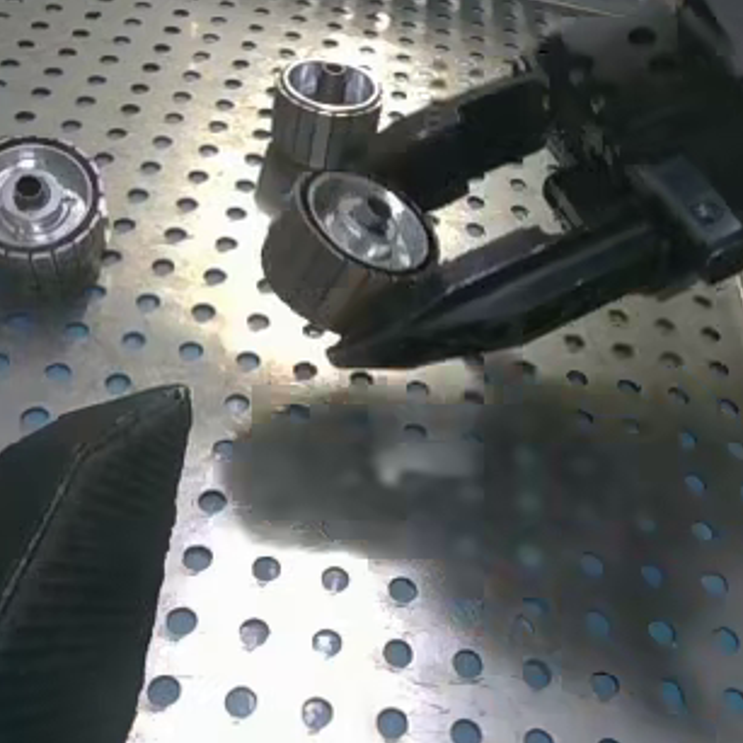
Q1. What does the metal roller at column 349, row 240 measure across?
A1. 3.9 cm

Q2. What depth does the camera see the metal roller at column 349, row 240 at?
A2. 22.3 cm

